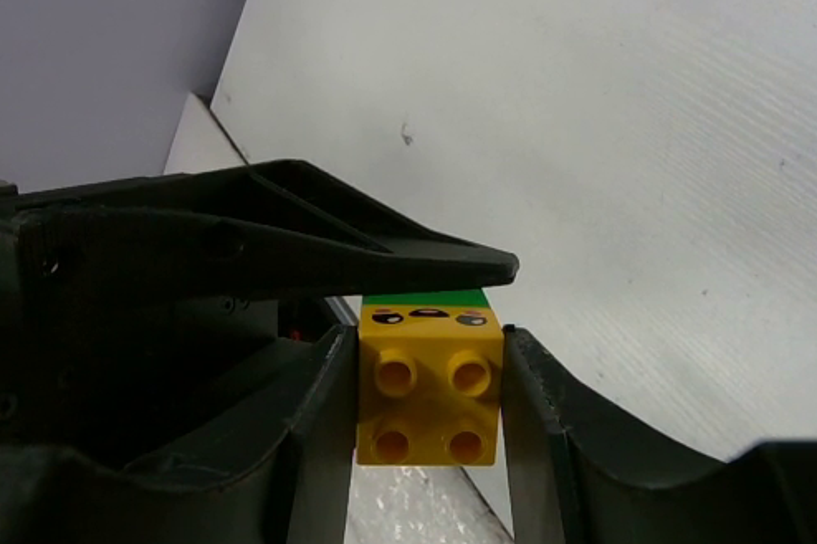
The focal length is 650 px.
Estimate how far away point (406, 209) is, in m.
0.46
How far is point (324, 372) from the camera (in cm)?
11.2
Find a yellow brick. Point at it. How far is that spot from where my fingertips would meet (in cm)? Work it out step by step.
Where the fingertips would meet: at (429, 340), depth ≈ 14.9 cm
Yellow brick: at (429, 400), depth ≈ 13.9 cm
Forward = object depth - fingertip depth = 13.9 - 14.9 = -1.0 cm
Right of the fingertips ≈ 0.0 cm
Down from the fingertips ≈ 1.2 cm
Straight-line distance = √(forward² + right² + down²) = √((-1.0)² + 0.0² + 1.2²) = 1.6 cm
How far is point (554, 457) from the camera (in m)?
0.08
